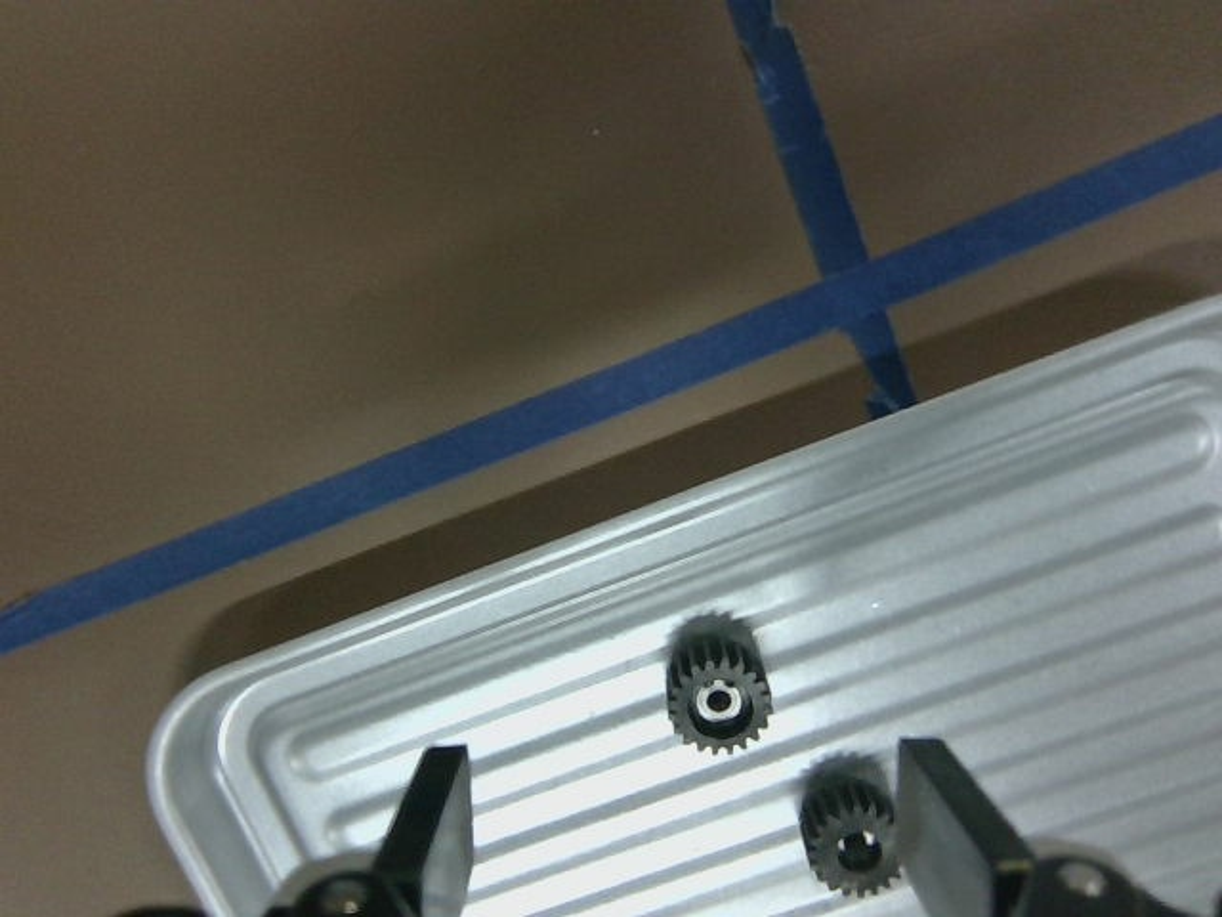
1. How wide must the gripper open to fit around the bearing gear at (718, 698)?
To fit around the bearing gear at (718, 698), the fingers should spread 2.1 cm.
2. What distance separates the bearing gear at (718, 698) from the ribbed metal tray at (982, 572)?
Measured point to point, the bearing gear at (718, 698) and the ribbed metal tray at (982, 572) are 6.0 cm apart.
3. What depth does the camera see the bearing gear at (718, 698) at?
The z-distance from the camera to the bearing gear at (718, 698) is 18.5 cm.
